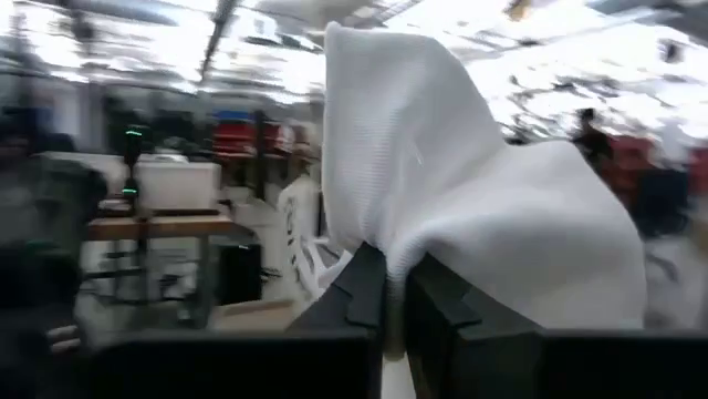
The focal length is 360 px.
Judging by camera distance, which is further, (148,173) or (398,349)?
(148,173)

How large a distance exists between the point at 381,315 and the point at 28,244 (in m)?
0.292

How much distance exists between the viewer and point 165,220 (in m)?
1.538

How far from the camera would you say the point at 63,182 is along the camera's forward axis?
0.408m

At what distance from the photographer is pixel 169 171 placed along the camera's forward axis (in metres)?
1.644

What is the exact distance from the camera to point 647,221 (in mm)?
3193

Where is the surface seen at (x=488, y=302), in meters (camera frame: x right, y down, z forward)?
(0.025, 0.019, 0.067)

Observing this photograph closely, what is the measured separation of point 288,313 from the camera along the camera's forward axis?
0.362m

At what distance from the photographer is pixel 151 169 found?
1.611 m

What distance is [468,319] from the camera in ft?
0.200

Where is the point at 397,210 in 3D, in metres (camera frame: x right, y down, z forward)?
(0.013, 0.003, 0.103)

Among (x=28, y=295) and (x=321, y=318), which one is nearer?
(x=321, y=318)

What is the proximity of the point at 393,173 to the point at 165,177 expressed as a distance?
1.767 m

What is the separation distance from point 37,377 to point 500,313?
0.984 ft

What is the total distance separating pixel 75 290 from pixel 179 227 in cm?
133.3

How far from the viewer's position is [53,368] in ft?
0.789

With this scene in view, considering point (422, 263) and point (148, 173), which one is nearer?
point (422, 263)
